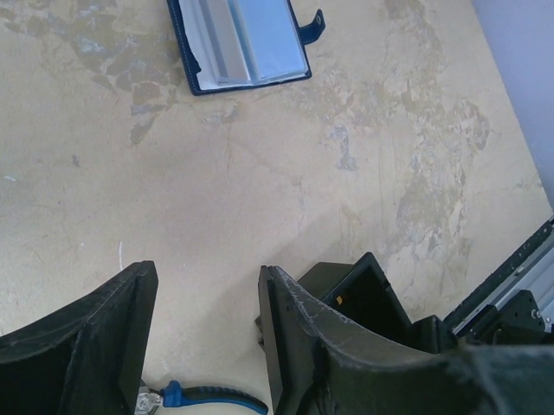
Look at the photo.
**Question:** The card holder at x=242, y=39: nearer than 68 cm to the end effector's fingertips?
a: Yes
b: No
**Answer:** a

